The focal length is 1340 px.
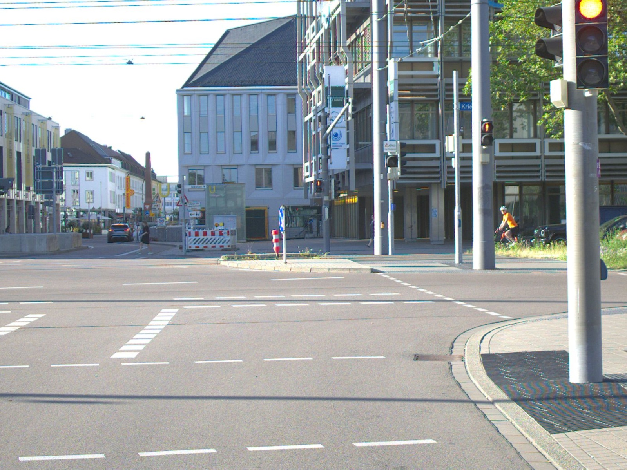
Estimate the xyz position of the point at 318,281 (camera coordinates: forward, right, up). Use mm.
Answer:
(26478, 85, -903)

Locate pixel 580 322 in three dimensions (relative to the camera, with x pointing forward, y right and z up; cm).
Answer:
(1778, 353, -115)

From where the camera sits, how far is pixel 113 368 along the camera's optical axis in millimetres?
12794

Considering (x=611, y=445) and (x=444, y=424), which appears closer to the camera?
(x=611, y=445)

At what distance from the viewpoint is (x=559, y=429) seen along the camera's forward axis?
923cm

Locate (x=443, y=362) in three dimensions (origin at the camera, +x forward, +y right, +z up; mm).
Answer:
(13428, 1298, -1263)

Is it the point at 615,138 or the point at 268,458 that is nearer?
the point at 268,458

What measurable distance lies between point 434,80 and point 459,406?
56123mm

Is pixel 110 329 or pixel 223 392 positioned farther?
pixel 110 329

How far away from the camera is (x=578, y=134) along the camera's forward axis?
7310 cm

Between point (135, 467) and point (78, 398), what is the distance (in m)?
2.98

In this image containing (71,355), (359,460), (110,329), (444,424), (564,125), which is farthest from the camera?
(564,125)

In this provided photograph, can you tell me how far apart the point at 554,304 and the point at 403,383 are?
32.1 ft

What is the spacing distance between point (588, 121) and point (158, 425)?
60920 mm

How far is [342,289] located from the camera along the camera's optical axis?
24393 millimetres

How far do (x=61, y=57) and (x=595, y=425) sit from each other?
29.2m

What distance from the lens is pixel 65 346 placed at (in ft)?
49.0

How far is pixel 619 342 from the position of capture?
1469 centimetres

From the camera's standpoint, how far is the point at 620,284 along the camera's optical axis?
25342 millimetres

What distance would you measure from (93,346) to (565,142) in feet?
180

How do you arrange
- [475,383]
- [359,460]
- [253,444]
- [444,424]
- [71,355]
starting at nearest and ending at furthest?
[359,460] < [253,444] < [444,424] < [475,383] < [71,355]

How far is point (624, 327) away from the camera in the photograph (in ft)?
54.6

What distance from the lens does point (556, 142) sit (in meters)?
66.2
